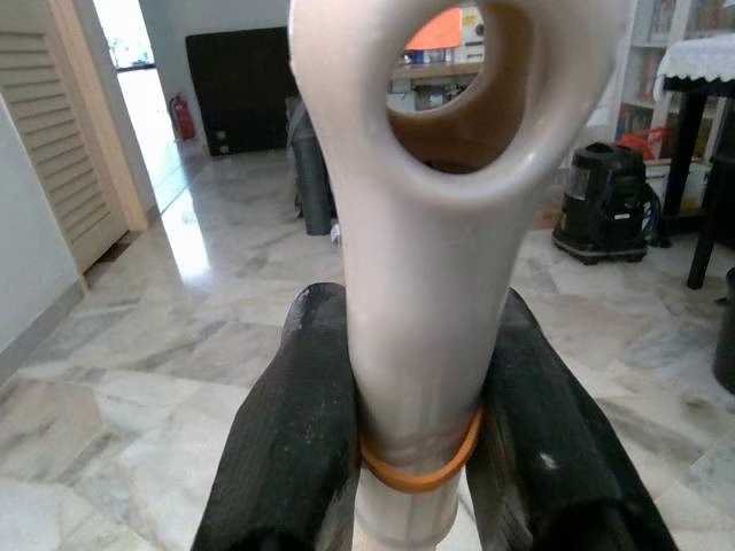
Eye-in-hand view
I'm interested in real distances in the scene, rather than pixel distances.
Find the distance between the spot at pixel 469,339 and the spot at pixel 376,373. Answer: 0.013 m.
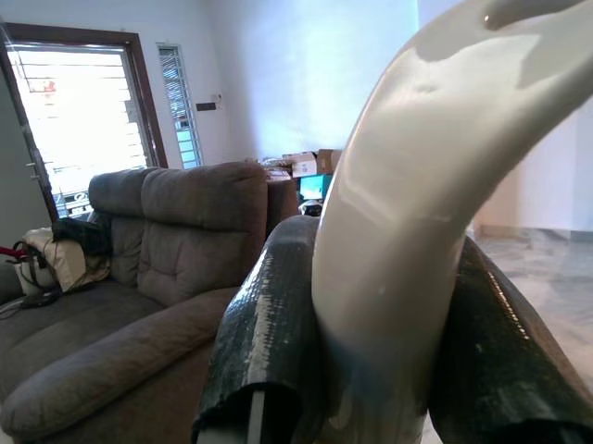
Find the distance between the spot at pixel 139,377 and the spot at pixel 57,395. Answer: 0.168 m.
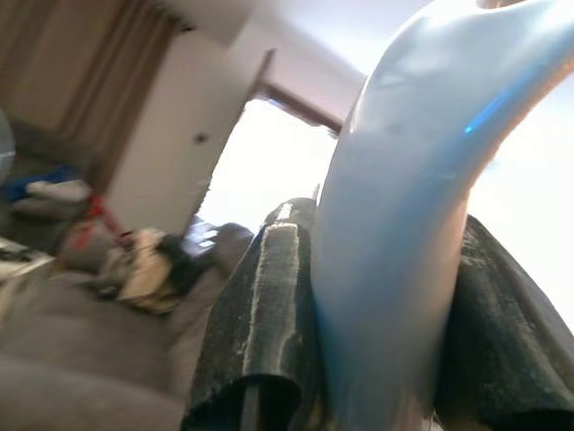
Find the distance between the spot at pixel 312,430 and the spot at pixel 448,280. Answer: 0.030 m.
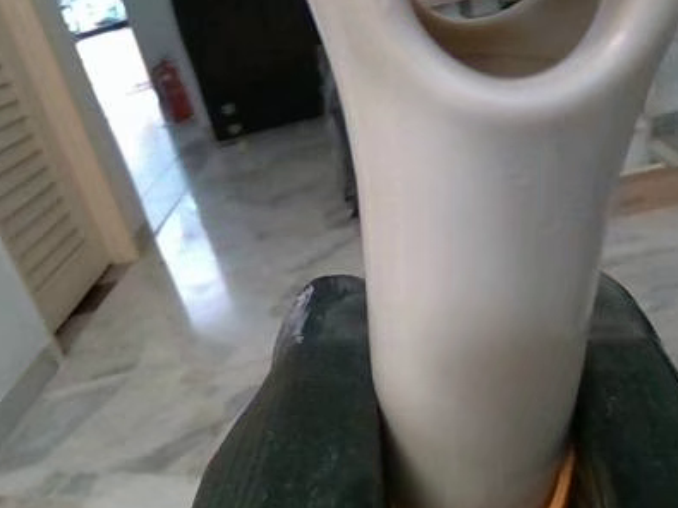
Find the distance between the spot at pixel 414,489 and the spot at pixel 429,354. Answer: 0.016 m.
